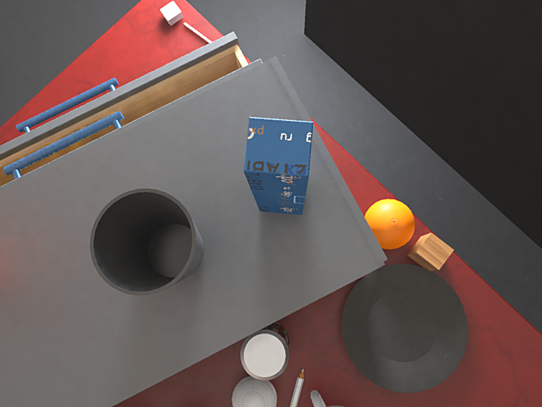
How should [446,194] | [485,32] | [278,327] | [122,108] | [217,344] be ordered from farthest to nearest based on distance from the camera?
[446,194]
[485,32]
[122,108]
[278,327]
[217,344]

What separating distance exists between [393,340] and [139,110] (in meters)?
0.466

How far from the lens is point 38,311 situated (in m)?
0.492

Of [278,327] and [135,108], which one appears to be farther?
[135,108]

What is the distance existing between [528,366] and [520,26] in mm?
506

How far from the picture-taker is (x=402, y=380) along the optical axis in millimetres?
626

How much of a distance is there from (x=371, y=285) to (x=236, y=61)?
0.360 meters

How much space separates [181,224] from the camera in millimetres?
495

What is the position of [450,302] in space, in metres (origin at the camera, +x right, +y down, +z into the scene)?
(0.236, 0.130, 0.640)

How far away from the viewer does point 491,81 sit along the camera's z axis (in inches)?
35.89

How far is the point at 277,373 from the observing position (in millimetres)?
519

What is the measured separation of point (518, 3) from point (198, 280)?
62.7 cm

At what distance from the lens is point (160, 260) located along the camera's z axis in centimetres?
49.2

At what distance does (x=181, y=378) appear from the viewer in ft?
2.133

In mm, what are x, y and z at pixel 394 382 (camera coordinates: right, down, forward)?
(159, 231, 625)

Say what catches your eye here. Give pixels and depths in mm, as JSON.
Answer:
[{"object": "can", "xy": [266, 352], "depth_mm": 522}, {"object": "block", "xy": [171, 13], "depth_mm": 723}, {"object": "ball", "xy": [254, 393], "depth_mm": 592}, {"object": "plate", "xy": [404, 328], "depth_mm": 646}]

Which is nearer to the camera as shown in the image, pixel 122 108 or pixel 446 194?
pixel 122 108

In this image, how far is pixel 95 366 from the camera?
48.1 cm
